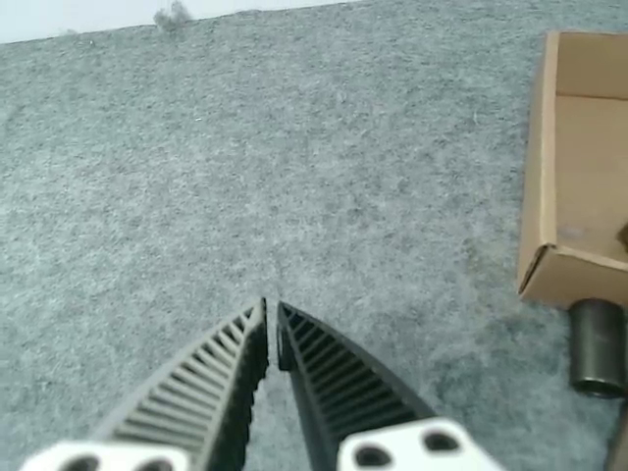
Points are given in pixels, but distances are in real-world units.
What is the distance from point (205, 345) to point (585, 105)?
0.24m

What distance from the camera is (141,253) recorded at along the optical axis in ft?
0.71

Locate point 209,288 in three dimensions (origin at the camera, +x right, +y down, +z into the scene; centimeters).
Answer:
(-4.8, 2.3, 20.1)

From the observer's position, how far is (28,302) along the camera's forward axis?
0.692ft

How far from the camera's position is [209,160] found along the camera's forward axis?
0.802 feet

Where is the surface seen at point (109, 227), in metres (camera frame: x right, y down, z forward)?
(-0.107, -0.006, 0.231)

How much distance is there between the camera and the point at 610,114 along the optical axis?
23.8 cm

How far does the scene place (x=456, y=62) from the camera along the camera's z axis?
0.890 ft

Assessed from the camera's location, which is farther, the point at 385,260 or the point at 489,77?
the point at 489,77

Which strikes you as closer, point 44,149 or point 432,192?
point 432,192

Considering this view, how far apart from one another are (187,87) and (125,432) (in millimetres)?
247

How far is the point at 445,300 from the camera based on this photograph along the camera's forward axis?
7.21 inches

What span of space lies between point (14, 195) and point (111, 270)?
0.293 ft

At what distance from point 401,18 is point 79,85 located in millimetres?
222

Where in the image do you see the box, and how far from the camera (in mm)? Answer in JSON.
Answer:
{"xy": [549, 196], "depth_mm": 171}

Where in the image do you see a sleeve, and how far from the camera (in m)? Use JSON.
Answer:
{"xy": [599, 345], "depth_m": 0.163}

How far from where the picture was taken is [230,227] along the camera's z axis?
0.22 metres

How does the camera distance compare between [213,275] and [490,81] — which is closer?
[213,275]

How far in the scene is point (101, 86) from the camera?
297mm
